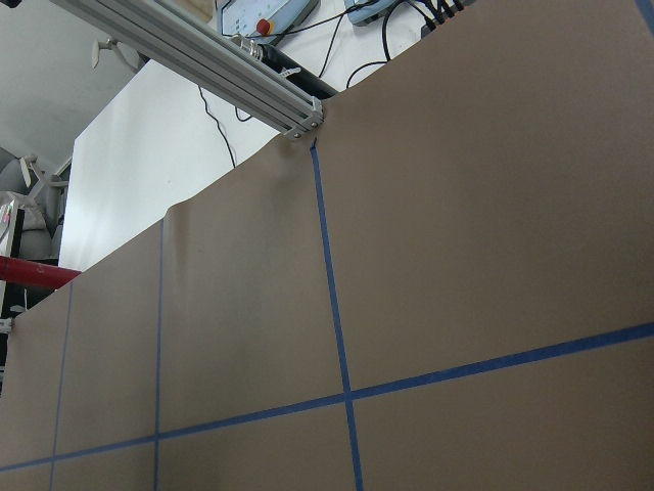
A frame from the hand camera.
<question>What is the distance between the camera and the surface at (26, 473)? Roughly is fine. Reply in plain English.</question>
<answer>The surface at (26, 473) lies at roughly 107 cm from the camera.</answer>
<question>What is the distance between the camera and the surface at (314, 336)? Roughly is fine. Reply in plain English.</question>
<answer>The surface at (314, 336) lies at roughly 59 cm from the camera.</answer>
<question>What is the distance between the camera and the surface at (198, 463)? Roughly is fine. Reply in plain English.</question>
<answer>The surface at (198, 463) lies at roughly 68 cm from the camera.</answer>
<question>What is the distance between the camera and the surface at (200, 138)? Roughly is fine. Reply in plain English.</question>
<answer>The surface at (200, 138) lies at roughly 111 cm from the camera.</answer>
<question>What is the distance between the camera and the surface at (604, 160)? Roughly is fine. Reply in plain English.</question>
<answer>The surface at (604, 160) lies at roughly 42 cm from the camera.</answer>
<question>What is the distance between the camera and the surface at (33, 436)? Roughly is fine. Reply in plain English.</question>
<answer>The surface at (33, 436) lies at roughly 109 cm from the camera.</answer>
